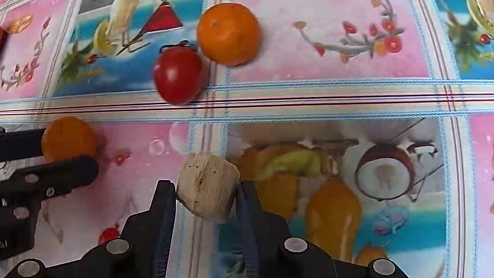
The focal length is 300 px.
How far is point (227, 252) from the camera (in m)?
0.140
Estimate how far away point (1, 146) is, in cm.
15.1
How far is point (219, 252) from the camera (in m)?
0.141
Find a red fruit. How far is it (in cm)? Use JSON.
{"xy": [177, 73], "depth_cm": 15.5}
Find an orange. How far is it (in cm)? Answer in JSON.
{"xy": [229, 29], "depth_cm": 15.5}
